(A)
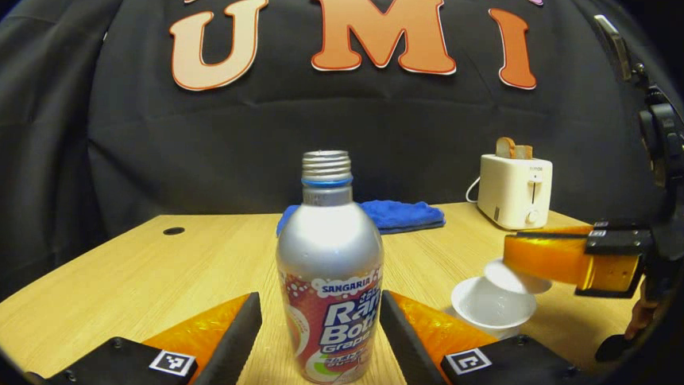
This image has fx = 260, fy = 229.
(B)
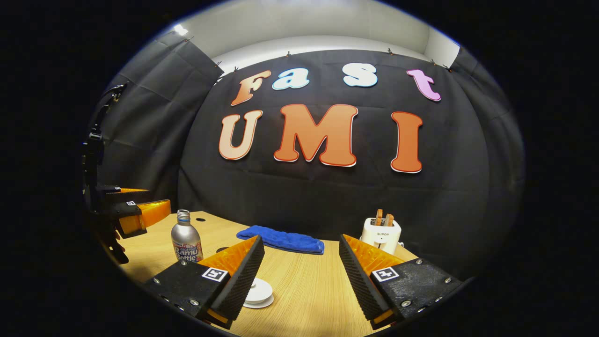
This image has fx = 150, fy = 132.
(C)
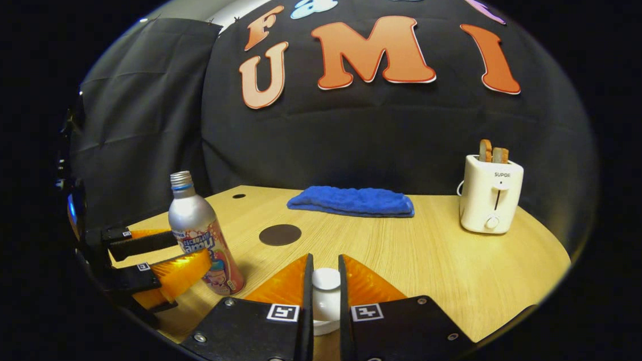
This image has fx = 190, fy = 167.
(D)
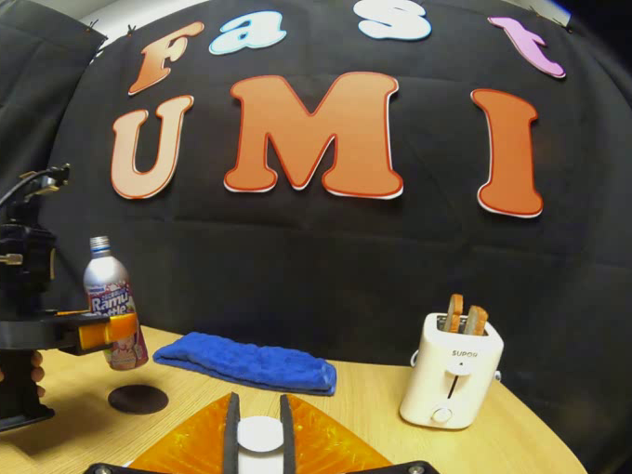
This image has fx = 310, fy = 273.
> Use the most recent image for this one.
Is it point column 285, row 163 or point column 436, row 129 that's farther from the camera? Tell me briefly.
Point column 285, row 163 lies farther out.
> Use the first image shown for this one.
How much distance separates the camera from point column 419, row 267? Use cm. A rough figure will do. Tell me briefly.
33 centimetres, roughly.
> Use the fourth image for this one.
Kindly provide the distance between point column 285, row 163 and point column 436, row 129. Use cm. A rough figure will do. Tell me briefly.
Best guess: 32 centimetres.
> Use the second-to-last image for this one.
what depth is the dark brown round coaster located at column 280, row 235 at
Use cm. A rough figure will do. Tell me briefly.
It's 38 centimetres away.
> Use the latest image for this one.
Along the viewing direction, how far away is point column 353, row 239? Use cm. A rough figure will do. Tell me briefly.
It's roughly 58 centimetres from the lens.
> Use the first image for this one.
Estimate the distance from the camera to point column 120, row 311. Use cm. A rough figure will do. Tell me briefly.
Roughly 18 centimetres.
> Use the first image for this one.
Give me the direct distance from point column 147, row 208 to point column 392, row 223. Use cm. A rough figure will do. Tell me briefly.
It comes to 63 centimetres.
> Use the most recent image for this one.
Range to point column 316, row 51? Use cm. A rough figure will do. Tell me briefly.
It's 59 centimetres away.
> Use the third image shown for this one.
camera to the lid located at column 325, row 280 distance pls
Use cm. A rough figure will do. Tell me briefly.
11 centimetres.
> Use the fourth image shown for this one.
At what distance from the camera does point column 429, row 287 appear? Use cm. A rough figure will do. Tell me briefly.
The camera is 55 centimetres from point column 429, row 287.
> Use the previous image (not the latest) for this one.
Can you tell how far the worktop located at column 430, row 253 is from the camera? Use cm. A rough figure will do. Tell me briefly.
Somewhere near 26 centimetres.
